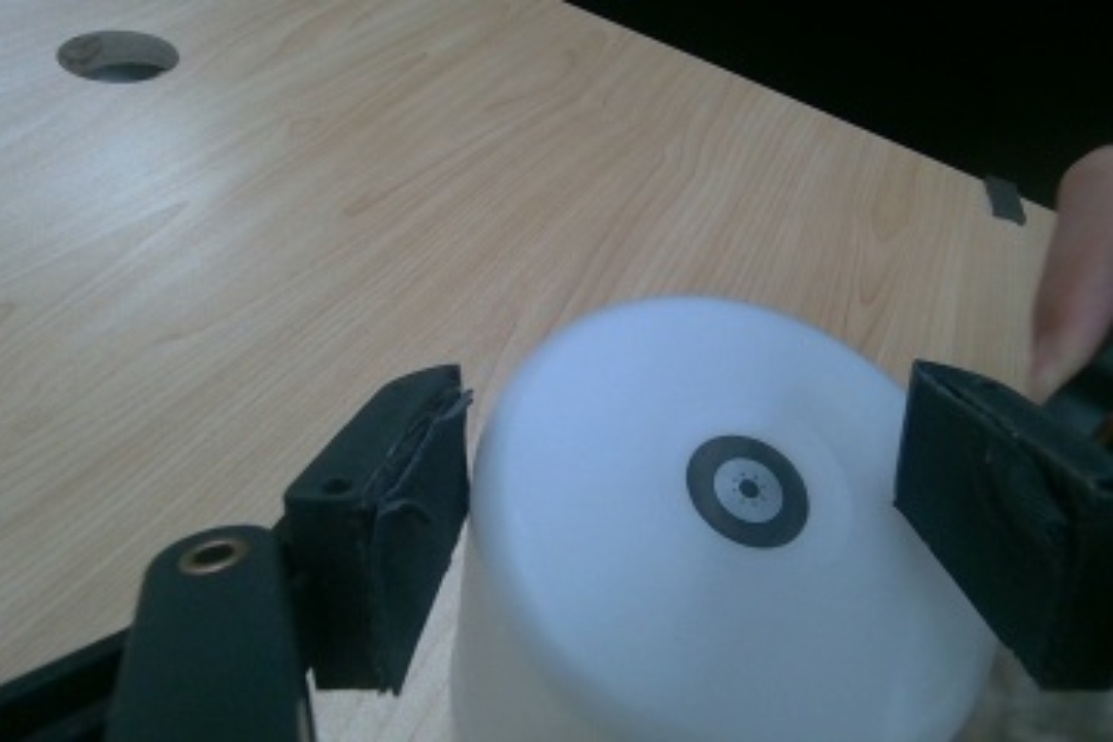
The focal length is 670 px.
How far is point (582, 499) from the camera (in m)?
0.087
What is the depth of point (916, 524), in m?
0.091
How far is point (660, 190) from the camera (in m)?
0.355
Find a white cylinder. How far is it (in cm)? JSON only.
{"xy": [709, 595], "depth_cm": 8.1}
